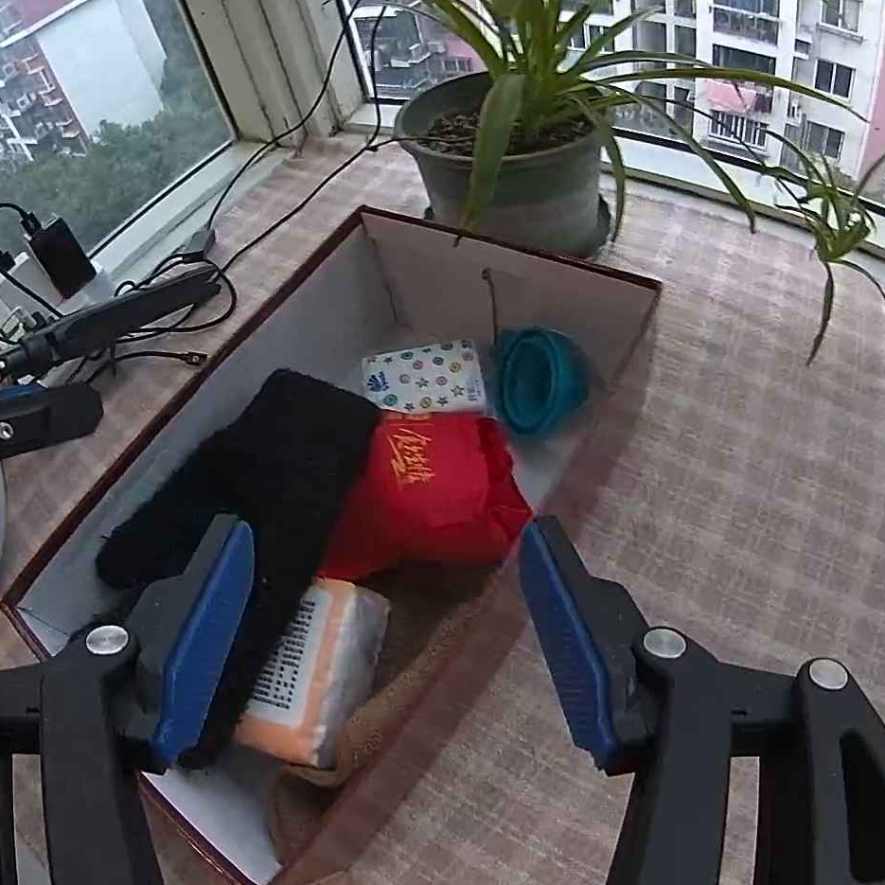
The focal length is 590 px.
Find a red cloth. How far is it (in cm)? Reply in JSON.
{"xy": [430, 486], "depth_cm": 25.3}
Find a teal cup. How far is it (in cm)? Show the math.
Location: (539, 382)
Endpoints: (537, 325), (545, 439)
Size in pixels = sqrt((545 - 537)^2 + (439 - 325)^2) = 114 px
Actual size: about 6.5 cm
Depth = focal length * actual size / size in pixels = 590 * 6.5 / 114 = 33.6 cm
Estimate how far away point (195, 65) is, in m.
0.56
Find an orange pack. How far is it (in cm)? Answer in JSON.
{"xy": [316, 676], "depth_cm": 21.8}
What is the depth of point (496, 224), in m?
0.37
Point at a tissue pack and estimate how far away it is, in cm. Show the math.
Location: (430, 373)
Endpoints: (362, 377), (483, 377)
Size in pixels = 483 - 362 = 121 px
Actual size: about 7.3 cm
Depth = focal length * actual size / size in pixels = 590 * 7.3 / 121 = 35.6 cm
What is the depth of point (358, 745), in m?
0.19
